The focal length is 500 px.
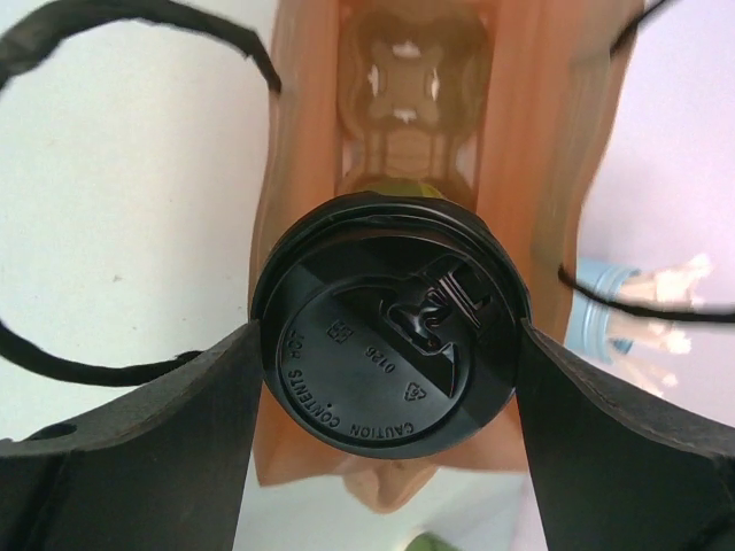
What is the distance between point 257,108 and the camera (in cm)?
36.0

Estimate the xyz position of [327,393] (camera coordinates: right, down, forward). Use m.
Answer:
(-0.012, 0.035, 0.148)

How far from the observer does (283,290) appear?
0.141 metres

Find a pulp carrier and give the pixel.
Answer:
(403, 80)

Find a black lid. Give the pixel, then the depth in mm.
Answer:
[392,334], 143 mm

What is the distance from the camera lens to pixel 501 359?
0.143m

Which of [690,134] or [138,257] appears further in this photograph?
[690,134]

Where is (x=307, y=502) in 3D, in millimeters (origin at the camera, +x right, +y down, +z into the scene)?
(-58, 219, 480)

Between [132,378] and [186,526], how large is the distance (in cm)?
28.6

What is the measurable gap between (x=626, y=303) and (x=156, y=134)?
16.84 inches

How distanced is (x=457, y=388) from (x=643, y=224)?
629mm

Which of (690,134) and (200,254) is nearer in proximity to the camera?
(200,254)

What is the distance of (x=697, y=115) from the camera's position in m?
0.606

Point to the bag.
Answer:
(306, 172)

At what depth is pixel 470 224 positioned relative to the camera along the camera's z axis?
0.142 metres

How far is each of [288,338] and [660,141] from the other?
0.676 metres

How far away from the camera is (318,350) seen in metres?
0.145

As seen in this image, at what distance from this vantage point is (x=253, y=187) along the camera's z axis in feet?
1.217

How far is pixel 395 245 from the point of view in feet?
0.448

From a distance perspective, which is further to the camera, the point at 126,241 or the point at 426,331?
the point at 126,241
